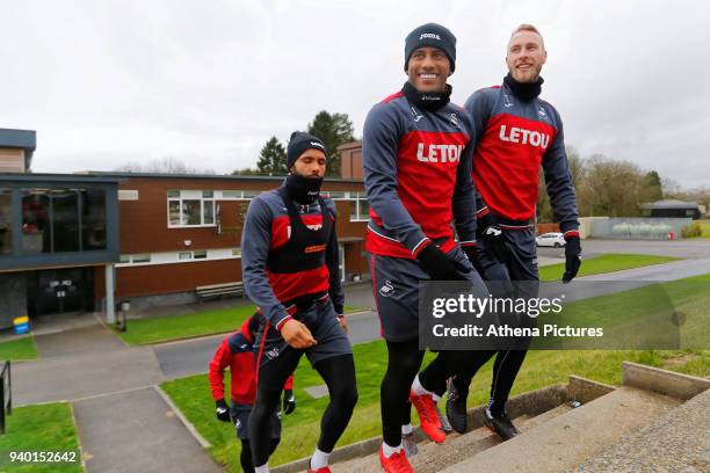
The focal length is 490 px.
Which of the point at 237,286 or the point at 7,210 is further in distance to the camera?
the point at 237,286

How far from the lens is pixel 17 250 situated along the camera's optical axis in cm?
2002

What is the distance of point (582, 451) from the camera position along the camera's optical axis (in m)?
3.01

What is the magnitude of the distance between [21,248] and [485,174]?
2228 cm

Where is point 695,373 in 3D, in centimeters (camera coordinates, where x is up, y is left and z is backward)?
(-120, -297, -428)

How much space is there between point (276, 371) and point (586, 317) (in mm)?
2248

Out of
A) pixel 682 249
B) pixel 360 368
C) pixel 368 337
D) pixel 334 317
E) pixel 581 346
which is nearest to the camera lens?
pixel 334 317

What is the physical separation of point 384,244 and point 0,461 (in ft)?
28.8

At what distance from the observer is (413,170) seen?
2631 mm

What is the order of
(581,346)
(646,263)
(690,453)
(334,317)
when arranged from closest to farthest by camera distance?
(690,453), (334,317), (581,346), (646,263)

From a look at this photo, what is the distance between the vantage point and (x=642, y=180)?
59.8 metres

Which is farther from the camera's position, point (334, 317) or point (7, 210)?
point (7, 210)

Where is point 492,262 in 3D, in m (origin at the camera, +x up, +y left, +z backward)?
(-0.17, -0.89, -3.18)

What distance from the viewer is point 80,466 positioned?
313 inches

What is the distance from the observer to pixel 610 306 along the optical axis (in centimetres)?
470

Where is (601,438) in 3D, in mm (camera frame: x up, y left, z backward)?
(-1321, -1609, -3199)

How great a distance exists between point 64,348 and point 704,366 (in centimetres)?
1931

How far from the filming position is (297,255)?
3289 millimetres

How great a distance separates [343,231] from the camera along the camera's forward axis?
3203cm

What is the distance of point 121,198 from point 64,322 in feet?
20.5

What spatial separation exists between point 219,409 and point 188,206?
22.8 m

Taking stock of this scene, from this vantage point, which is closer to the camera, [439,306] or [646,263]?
[439,306]

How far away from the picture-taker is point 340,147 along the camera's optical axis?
4428 centimetres
